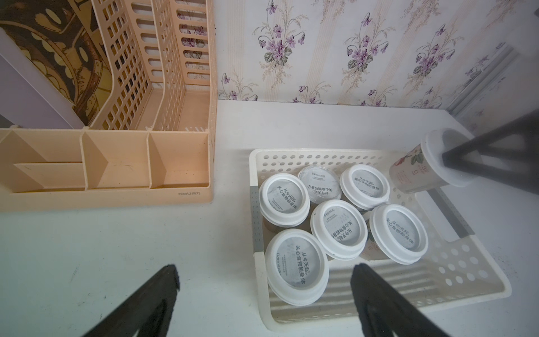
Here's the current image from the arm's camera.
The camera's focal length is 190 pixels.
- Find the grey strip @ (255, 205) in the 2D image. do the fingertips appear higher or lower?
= lower
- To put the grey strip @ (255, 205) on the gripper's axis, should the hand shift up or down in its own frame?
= down
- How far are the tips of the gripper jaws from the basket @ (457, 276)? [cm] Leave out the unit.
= 32.6
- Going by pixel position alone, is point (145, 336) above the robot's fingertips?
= no
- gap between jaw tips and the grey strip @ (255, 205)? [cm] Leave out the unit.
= 13.8
